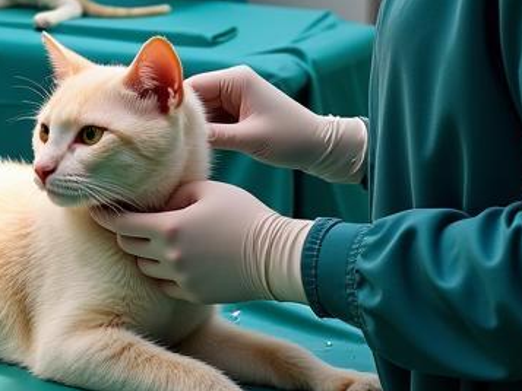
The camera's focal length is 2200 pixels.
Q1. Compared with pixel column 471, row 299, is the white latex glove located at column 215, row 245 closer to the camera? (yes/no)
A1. No

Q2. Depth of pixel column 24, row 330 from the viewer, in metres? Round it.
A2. 1.79 m

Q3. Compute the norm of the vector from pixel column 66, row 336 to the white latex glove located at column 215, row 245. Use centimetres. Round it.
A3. 17 cm

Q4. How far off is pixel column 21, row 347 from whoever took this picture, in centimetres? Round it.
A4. 177 cm

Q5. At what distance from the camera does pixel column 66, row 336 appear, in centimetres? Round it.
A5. 173 cm

